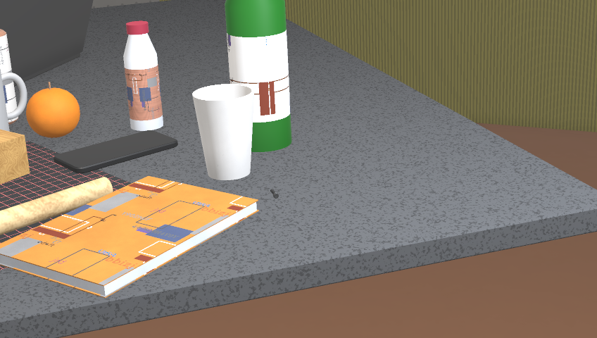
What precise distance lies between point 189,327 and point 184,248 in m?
1.751

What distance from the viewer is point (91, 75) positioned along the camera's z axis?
1.714 m

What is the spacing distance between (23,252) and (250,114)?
32.4cm

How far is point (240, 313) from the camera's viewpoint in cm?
278.2

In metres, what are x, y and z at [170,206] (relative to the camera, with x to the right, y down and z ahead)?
(-0.139, 0.041, 1.096)

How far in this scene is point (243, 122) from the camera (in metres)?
1.182

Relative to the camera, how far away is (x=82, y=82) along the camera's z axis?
1.676 meters

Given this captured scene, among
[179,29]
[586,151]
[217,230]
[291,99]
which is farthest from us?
[586,151]

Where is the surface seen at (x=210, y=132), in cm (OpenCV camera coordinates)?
(-10.3, -4.3, 118.2)

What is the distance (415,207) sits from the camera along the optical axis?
3.607 ft

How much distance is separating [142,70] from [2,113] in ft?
0.660

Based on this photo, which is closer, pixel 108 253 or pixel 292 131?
pixel 108 253

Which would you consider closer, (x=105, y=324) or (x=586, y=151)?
(x=105, y=324)

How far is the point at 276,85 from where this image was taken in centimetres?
127.5

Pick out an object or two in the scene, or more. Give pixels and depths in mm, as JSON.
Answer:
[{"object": "cup", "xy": [225, 129], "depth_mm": 1176}, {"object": "bottle", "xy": [142, 79], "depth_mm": 1381}]

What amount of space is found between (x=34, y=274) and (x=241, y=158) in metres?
0.312

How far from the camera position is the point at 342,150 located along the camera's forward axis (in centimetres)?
129.0

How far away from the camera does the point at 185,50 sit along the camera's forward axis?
1.863m
